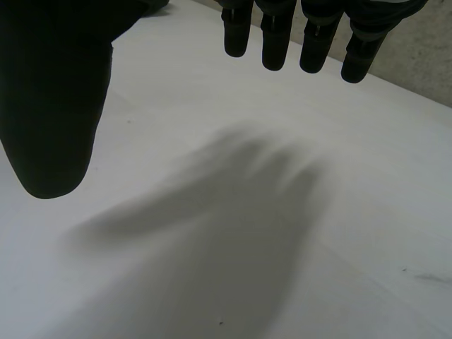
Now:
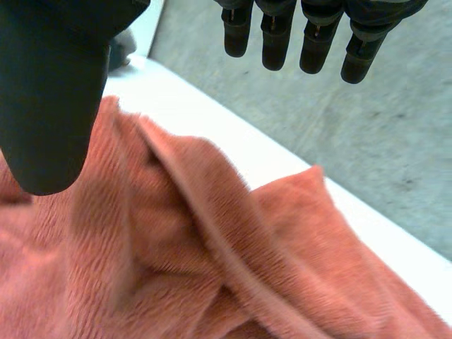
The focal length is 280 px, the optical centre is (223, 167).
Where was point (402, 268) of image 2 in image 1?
out of view
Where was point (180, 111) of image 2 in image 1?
hidden
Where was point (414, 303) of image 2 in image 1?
out of view
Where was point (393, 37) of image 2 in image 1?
out of view
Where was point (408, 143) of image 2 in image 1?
out of view
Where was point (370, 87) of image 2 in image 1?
out of view
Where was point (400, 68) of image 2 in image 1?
out of view
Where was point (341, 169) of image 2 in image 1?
[402, 69]
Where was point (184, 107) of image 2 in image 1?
hidden
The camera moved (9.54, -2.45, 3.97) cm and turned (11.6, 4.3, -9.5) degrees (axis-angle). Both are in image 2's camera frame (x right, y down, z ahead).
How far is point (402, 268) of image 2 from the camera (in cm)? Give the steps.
Same point in image 1: out of view, so can't triangulate
Depth: about 37.7 cm
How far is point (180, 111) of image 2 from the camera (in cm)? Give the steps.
Same point in image 1: hidden, so can't triangulate
Depth: about 54.5 cm
